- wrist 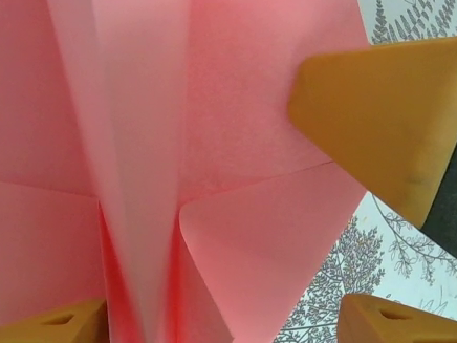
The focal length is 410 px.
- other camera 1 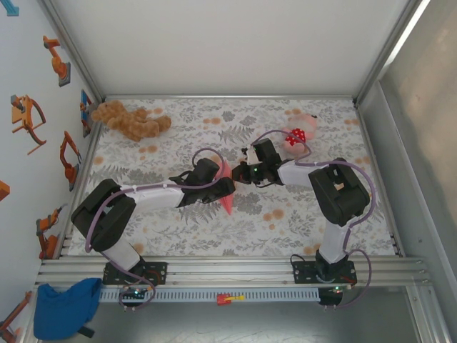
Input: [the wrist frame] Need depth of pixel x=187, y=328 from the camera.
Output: 9.9 cm
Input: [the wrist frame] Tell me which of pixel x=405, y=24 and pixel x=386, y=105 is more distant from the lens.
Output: Pixel x=405, y=24
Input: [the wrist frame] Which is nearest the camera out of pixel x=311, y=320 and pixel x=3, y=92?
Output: Pixel x=3, y=92
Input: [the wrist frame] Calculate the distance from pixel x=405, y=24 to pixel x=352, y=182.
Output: 11.8 cm
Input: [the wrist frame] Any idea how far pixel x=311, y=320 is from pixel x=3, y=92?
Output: 14.2 cm
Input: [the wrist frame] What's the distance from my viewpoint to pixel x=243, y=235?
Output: 9.6 cm
